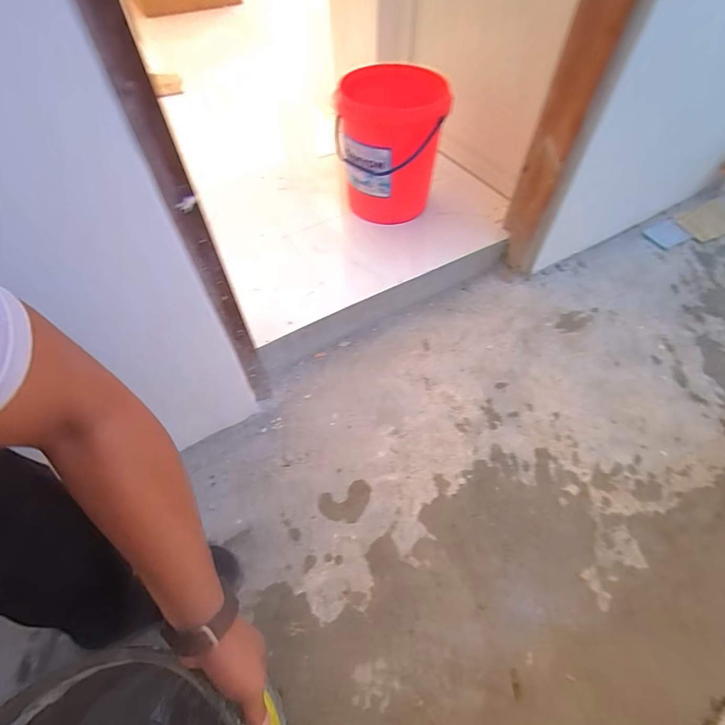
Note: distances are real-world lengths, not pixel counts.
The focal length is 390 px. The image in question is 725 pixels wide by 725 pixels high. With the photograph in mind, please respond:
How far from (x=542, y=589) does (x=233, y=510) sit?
615 mm

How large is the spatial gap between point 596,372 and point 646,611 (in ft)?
1.714

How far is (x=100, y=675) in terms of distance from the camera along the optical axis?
1.672 feet

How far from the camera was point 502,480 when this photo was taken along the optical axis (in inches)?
33.01

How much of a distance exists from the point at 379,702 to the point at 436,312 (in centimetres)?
86.4

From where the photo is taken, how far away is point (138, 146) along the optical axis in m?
0.434

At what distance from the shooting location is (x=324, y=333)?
100.2 cm

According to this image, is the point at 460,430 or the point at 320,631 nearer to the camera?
the point at 320,631

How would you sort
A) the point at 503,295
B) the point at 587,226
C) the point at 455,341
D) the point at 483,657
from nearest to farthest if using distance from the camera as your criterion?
1. the point at 483,657
2. the point at 455,341
3. the point at 503,295
4. the point at 587,226

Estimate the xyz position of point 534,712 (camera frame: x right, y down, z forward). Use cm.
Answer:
(27.1, 54.9, 61.4)

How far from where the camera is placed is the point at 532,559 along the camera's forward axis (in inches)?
29.37

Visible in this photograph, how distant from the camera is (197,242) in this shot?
1.813ft

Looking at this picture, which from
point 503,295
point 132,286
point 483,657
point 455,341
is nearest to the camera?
point 132,286

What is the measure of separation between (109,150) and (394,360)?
0.727 metres

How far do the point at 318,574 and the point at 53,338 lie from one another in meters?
0.628

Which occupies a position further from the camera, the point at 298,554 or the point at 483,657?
the point at 298,554

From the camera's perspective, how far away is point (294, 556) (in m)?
0.757

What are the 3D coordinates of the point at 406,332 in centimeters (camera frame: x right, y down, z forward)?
(11.9, -8.1, 106.5)

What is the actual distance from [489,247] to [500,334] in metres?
0.263

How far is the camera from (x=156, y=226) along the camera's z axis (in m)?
0.509

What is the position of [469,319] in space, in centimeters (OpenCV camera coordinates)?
(30.2, -12.1, 110.4)

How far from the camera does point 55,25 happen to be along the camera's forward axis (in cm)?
34.1

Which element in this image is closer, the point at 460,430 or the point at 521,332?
the point at 460,430
